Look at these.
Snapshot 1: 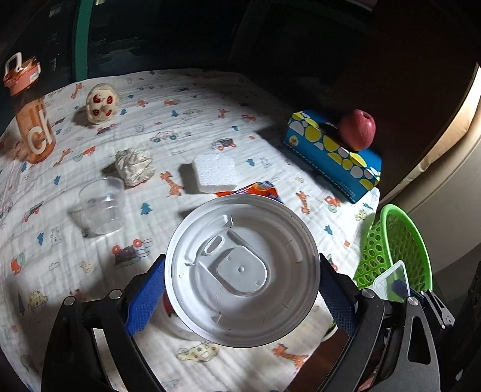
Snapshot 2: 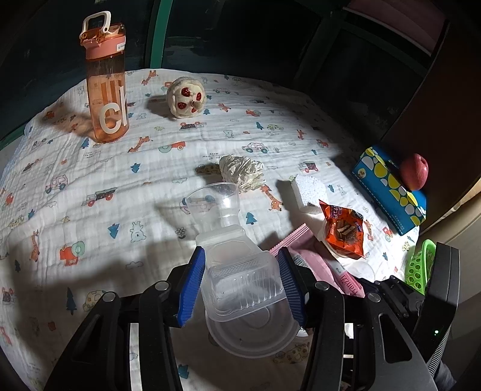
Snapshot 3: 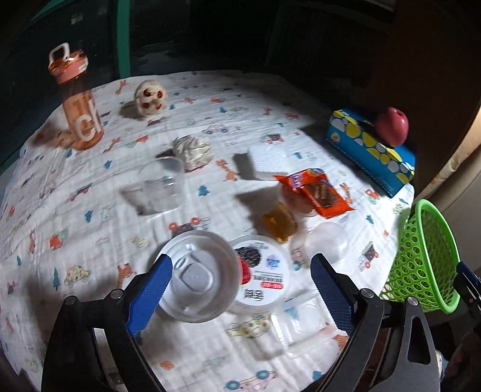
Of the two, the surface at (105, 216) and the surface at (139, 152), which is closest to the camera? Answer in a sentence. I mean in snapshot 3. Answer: Pretty sure it's the surface at (105, 216).
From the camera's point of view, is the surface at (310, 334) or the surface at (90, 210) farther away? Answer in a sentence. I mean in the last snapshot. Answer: My answer is the surface at (90, 210).
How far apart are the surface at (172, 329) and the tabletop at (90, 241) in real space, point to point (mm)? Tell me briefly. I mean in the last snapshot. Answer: Best guess: 156 mm.
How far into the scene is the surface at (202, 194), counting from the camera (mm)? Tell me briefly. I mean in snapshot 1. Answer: About 264 mm from the camera.
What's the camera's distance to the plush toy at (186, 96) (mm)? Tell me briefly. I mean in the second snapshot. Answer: Approximately 301 mm.
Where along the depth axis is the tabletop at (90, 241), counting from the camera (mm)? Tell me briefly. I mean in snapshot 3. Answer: Maybe 185 mm.
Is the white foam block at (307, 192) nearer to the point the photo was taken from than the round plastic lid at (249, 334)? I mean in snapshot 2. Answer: no
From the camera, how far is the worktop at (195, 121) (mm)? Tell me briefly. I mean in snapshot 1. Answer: Roughly 369 mm from the viewpoint.
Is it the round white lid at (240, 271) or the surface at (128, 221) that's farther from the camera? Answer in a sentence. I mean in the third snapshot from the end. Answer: The surface at (128, 221) is further away.
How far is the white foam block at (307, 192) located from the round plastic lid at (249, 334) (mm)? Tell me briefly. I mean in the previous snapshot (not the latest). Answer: About 218 mm.
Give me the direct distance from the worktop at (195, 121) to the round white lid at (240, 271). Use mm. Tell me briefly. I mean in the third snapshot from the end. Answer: Approximately 357 mm.
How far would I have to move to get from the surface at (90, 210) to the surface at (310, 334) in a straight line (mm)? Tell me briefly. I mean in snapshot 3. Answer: Just about 332 mm.
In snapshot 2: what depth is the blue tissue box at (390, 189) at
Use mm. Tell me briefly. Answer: Close to 316 mm.
